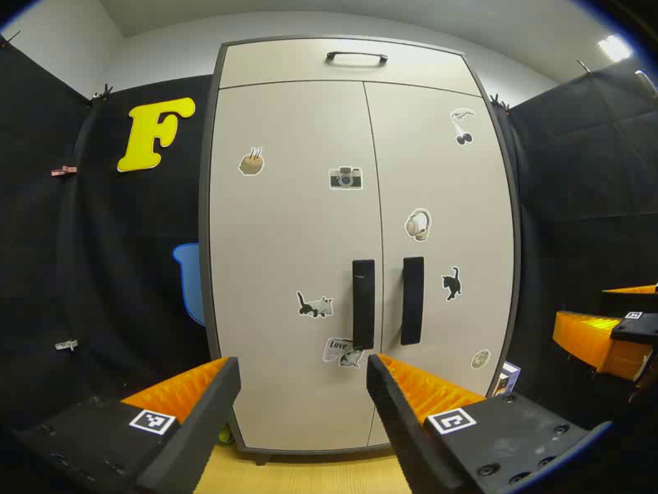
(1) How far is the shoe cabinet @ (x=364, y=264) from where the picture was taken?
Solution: 0.347 metres
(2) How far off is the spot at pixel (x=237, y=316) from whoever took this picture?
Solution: 0.371 metres
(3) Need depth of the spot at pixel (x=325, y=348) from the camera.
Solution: 0.384 metres
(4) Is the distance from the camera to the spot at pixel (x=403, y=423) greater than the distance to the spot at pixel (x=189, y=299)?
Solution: No
